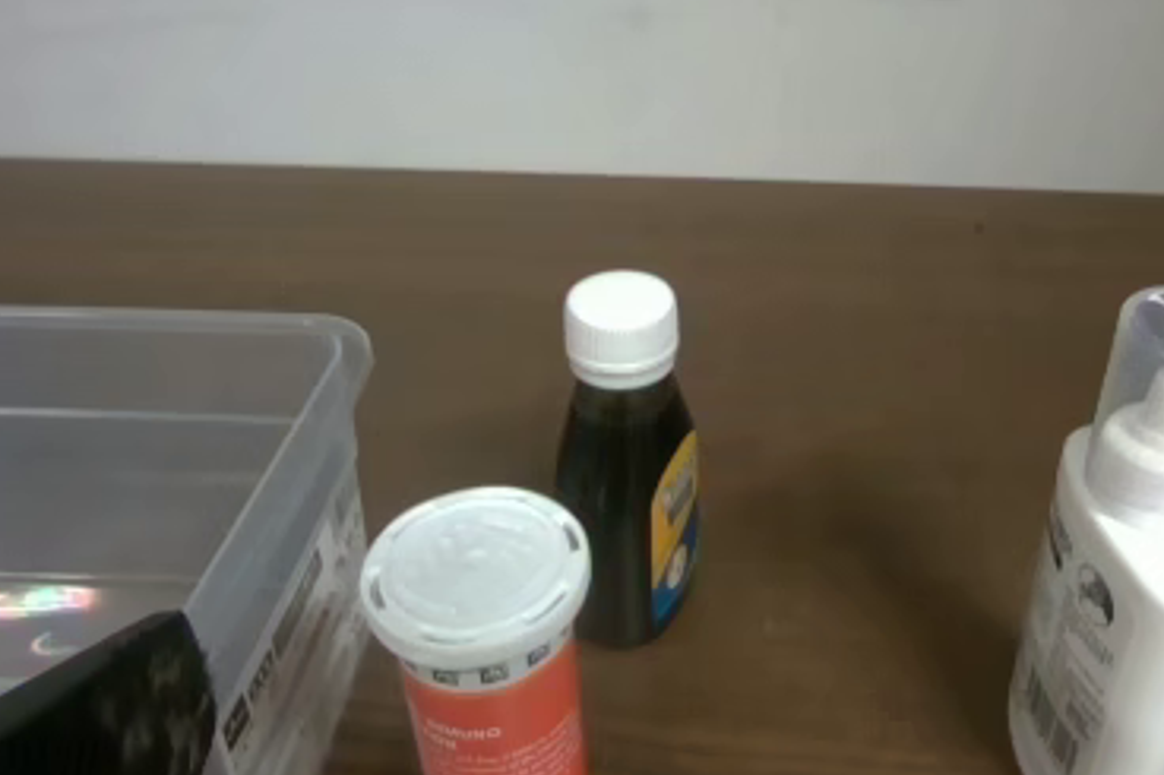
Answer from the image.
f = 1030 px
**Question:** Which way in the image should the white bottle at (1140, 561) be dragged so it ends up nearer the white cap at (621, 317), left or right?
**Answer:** left

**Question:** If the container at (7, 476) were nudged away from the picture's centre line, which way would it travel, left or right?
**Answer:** left

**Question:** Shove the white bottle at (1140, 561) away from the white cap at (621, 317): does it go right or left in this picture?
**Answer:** right

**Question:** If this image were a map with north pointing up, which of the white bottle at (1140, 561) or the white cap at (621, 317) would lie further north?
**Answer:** the white cap

